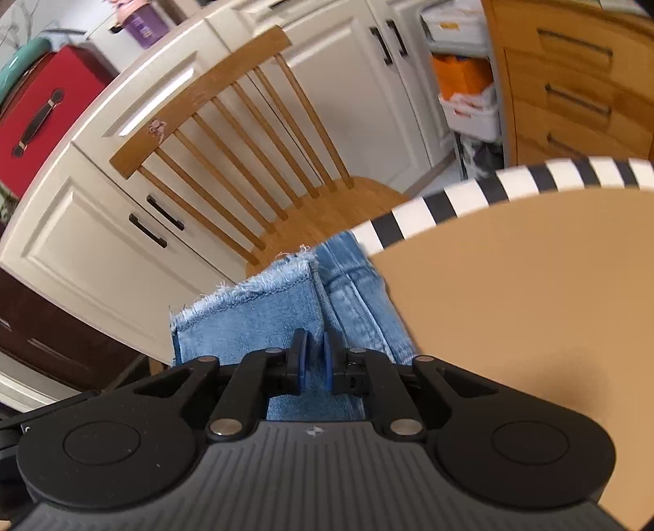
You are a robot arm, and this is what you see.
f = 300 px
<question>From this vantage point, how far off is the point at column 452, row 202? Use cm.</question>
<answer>21.8 centimetres</answer>
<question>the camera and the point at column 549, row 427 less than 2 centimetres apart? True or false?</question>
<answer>False</answer>
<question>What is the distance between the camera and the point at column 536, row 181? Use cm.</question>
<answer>18.9 centimetres</answer>
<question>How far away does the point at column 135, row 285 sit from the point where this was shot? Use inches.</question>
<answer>31.3 inches</answer>
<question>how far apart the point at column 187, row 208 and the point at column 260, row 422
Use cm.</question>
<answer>65.9 centimetres</answer>
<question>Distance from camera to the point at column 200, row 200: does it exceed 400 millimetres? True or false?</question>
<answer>True</answer>
